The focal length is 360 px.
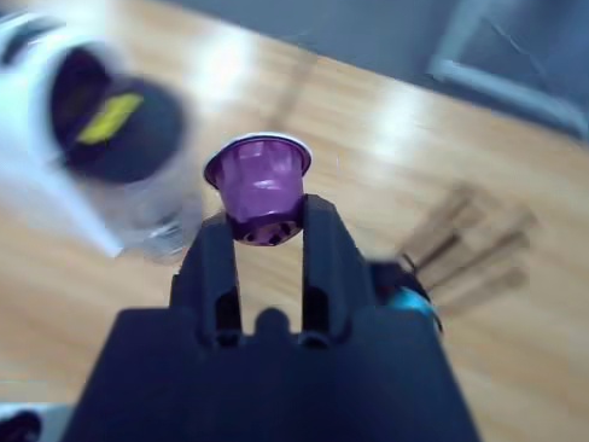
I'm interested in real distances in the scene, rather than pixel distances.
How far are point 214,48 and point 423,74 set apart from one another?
148.5 centimetres

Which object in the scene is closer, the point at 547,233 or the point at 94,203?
the point at 94,203

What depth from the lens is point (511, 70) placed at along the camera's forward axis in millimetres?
1857

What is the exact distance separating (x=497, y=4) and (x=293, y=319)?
246.9 cm

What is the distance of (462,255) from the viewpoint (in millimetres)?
440

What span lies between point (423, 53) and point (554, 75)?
0.691 metres

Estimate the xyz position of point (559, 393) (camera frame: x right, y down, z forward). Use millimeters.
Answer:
(275, 179, 384)

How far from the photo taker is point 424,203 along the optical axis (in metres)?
0.468

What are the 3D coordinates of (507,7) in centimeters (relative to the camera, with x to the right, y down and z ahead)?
(120.4, -120.7, 210.7)

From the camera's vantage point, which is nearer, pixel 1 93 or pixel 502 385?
pixel 1 93

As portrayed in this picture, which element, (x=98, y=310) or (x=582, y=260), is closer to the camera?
(x=98, y=310)

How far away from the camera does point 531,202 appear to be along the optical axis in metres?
0.492

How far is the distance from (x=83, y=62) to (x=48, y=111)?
0.044 metres

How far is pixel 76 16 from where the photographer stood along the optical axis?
547 mm

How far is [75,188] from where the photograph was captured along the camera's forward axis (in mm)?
249

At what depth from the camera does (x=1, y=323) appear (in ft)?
1.076

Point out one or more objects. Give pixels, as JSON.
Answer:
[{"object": "purple capsule", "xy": [260, 191]}]

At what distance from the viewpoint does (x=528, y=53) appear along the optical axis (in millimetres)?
1940
